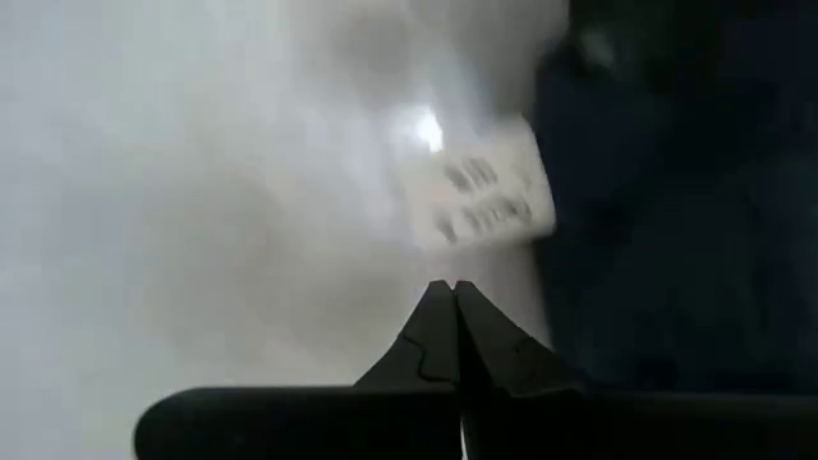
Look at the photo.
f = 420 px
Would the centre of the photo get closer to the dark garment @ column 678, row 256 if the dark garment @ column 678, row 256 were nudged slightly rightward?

No

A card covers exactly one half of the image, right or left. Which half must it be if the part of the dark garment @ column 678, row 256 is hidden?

Right

